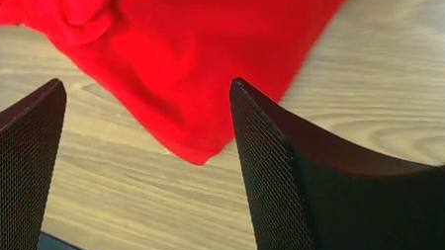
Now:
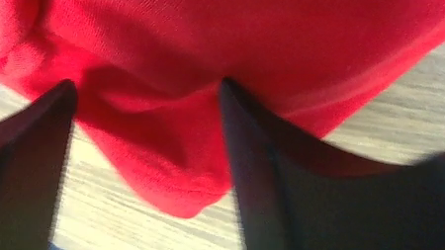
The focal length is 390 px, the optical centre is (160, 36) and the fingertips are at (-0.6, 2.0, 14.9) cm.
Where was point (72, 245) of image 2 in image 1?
[84, 237]
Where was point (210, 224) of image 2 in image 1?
[205, 185]
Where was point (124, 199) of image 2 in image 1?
[138, 173]
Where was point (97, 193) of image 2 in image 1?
[116, 172]
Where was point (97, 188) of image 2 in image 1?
[117, 167]
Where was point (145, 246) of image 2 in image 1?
[152, 221]
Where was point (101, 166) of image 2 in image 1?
[123, 142]
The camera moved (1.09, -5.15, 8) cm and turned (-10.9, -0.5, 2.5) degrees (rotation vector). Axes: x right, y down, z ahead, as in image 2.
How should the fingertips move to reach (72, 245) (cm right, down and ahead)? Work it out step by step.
In image 1: (84, 237)
Lens distortion: small
With the camera's turn undone = (84, 237) rotated by (10.9, 0.5, -2.5) degrees = (100, 153)
Disparity in y = 153 - 245 = -92 px
Pixels from centre = 153 - 36 = 117 px
Depth = (focal length * move down - pixels from centre * move ahead) / disparity = (390 * (-5.15) - 117 * 8) / (-92) = (-2008.5 - 936) / (-92) = -2944.5 / (-92) = 32.0 cm
Right of the camera ~ -7.4 cm
Down from the camera ~ 17.3 cm
From the fingertips = (right, down, depth) - fingertips = (-7.4, 17.3, 32.0) - (-0.6, 2.0, 14.9) = (-6.8, 15.3, 17.1) cm
Between the fingers? no
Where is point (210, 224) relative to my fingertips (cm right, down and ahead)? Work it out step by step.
In image 1: (205, 185)
Lens distortion: small
With the camera's turn undone = (205, 185) rotated by (10.9, 0.5, -2.5) degrees = (211, 103)
Disparity in y = 103 - 224 = -121 px
Pixels from centre = 103 - 36 = 67 px
Depth = (focal length * move down - pixels from centre * move ahead) / disparity = (390 * (-5.15) - 67 * 8) / (-121) = (-2008.5 - 536) / (-121) = -2544.5 / (-121) = 21.0 cm
Right of the camera = (x - centre x) * depth / focal length = (210 - 160) * 21.0 / 390 = 2.7 cm
Down from the camera = (y - centre y) * depth / focal length = (224 - 36) * 21.0 / 390 = 10.1 cm
From the fingertips = (right, down, depth) - fingertips = (2.7, 10.1, 21.0) - (-0.6, 2.0, 14.9) = (3.3, 8.1, 6.1) cm
Between the fingers? no
